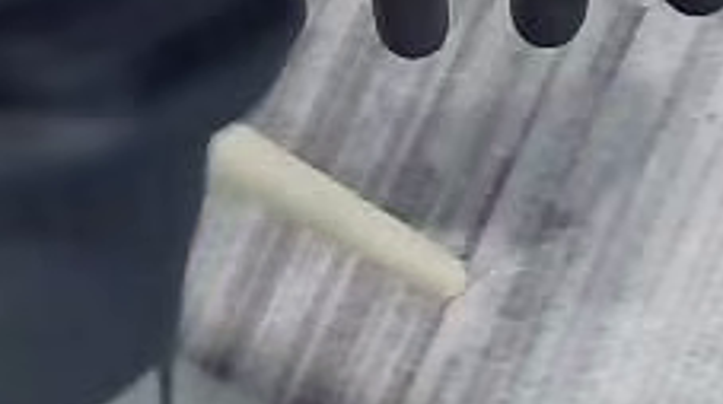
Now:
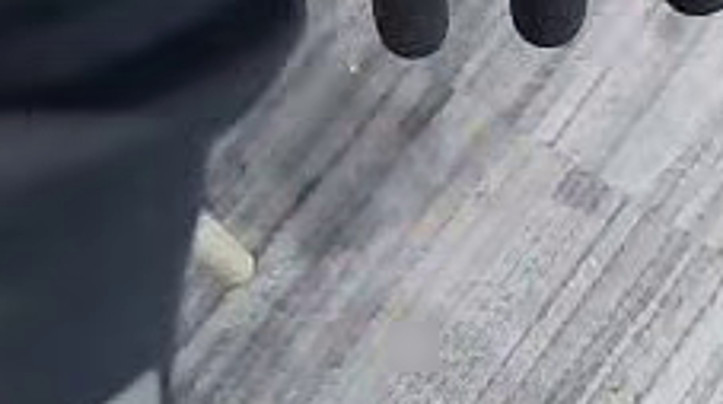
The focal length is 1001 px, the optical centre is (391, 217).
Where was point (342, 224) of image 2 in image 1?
[552, 199]
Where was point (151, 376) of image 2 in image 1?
on the gripper
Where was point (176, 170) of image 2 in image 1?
on the gripper
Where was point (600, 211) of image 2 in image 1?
out of view
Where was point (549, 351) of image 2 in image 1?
out of view
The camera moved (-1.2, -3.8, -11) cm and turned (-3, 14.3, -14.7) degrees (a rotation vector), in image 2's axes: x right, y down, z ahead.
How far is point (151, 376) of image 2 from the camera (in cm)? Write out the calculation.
Same point in image 1: it moves with the camera, so can't triangulate
Estimated depth ≈ 6.9 cm
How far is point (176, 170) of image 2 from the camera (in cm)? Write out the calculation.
Same point in image 1: it moves with the camera, so can't triangulate
Estimated depth ≈ 6.1 cm
